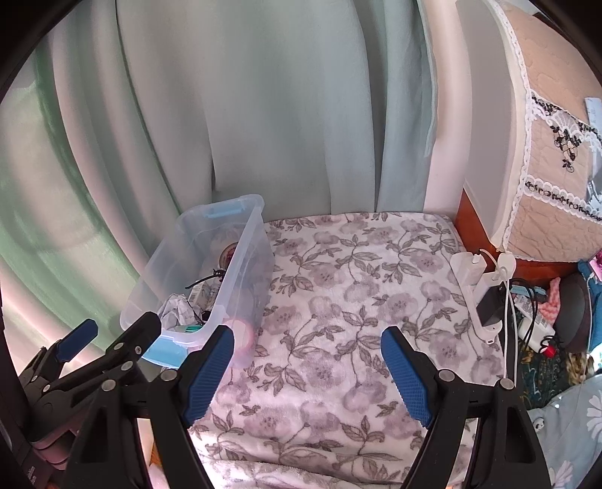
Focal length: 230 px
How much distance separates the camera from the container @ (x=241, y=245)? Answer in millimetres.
The container @ (x=241, y=245) is at a depth of 330 mm.
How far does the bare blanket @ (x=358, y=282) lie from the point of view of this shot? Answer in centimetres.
Seen from the camera, the bare blanket @ (x=358, y=282) lies at a depth of 44.0 cm.
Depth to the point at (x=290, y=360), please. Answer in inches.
In this image, the depth of the point at (x=290, y=360) is roughly 14.3 in.
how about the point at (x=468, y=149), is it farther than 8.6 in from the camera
Yes
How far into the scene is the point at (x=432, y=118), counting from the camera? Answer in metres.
The point at (x=432, y=118) has a depth from the camera of 0.293 m.
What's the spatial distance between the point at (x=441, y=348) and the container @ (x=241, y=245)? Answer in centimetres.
A string stretched from the point at (x=441, y=348) to the container @ (x=241, y=245) would measure 35.8 cm.
